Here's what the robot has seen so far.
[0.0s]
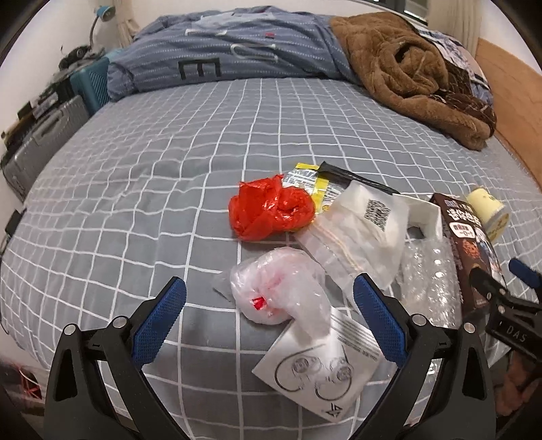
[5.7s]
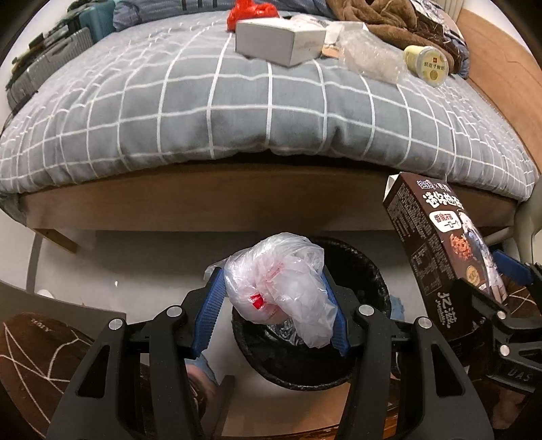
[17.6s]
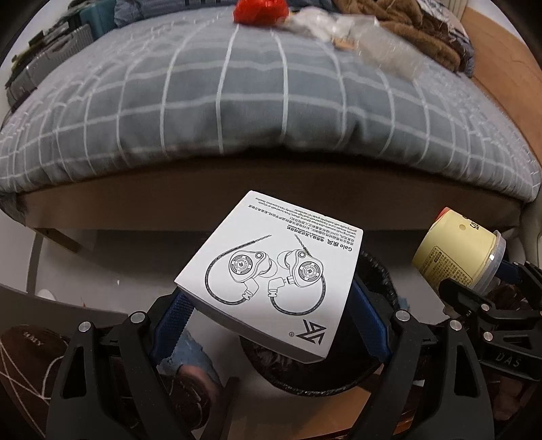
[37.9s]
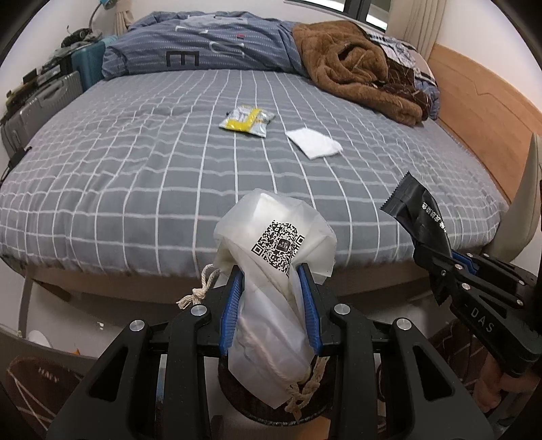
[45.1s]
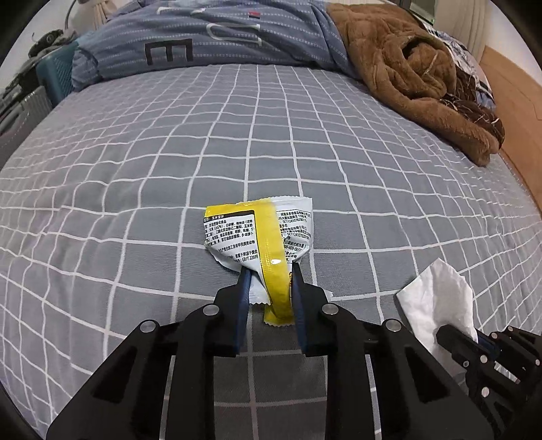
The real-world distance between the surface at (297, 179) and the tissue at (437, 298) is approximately 16 cm.
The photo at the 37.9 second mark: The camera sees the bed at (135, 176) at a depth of 24 cm.
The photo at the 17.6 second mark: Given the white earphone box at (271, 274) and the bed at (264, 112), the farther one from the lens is the bed.
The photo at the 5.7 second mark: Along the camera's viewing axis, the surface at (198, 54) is 16 cm out.
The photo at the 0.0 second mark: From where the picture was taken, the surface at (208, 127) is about 36 cm away.
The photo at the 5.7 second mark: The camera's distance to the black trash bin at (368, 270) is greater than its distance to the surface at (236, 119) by 20 cm.
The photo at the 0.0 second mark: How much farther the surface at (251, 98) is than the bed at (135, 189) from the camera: 22 cm.
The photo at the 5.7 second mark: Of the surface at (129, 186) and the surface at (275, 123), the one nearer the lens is the surface at (275, 123).
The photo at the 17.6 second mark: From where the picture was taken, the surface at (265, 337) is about 7 cm away.
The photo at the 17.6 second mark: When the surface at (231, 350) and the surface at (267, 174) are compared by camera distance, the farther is the surface at (231, 350).
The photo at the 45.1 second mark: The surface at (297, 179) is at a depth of 20 cm.
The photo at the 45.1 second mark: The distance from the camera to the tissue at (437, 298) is 11 cm.
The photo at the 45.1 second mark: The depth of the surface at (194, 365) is 5 cm.
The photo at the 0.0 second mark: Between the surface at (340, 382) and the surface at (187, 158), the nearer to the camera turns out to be the surface at (340, 382).
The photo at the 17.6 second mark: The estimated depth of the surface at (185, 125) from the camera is 14 cm.
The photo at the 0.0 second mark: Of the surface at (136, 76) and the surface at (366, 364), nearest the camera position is the surface at (366, 364).
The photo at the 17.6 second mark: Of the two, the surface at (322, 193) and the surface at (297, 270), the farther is the surface at (322, 193).
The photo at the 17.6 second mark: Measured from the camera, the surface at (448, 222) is 12 cm away.
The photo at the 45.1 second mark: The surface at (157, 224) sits 15 cm from the camera.
